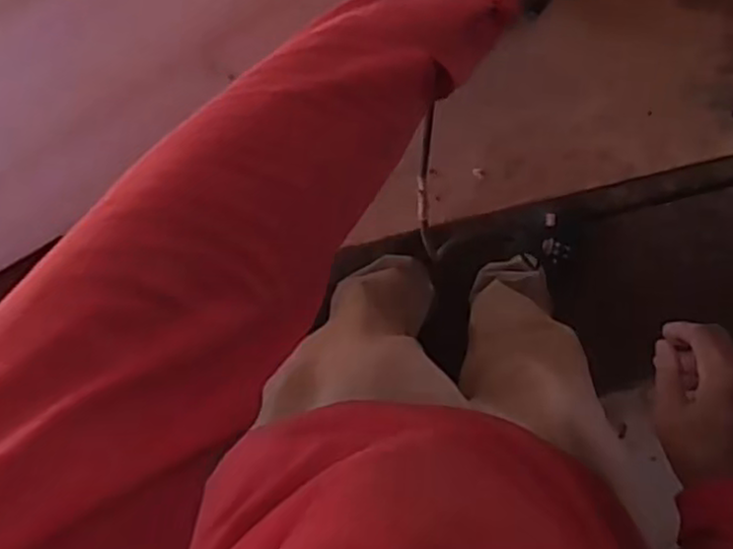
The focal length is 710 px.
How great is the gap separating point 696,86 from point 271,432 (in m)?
0.444

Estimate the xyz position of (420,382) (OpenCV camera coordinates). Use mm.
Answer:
(57, 100, 712)

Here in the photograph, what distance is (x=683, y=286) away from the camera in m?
1.440

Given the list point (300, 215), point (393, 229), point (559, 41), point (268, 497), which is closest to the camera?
point (300, 215)

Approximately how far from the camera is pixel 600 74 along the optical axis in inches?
22.33

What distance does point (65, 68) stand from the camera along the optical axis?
2.030ft

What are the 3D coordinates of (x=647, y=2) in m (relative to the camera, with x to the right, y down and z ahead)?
(0.240, -0.234, 0.555)

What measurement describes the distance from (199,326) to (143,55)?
0.430 meters

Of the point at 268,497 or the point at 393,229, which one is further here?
the point at 393,229

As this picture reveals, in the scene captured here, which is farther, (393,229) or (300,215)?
(393,229)

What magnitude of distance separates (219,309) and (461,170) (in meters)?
0.389

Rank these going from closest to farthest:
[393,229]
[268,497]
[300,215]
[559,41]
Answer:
[300,215]
[268,497]
[559,41]
[393,229]

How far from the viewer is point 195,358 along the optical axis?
0.801 ft

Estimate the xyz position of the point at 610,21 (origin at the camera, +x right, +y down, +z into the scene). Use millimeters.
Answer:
(206, -216, 559)

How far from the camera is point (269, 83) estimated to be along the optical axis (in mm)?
304

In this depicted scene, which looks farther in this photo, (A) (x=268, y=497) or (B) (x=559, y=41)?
(B) (x=559, y=41)

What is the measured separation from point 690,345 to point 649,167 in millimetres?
153

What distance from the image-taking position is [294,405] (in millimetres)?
639

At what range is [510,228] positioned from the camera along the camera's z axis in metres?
1.282

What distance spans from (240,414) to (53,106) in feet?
1.489

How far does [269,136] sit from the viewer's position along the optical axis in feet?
0.956

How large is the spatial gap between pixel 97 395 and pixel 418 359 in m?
0.533

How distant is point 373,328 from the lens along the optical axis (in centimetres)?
83.6
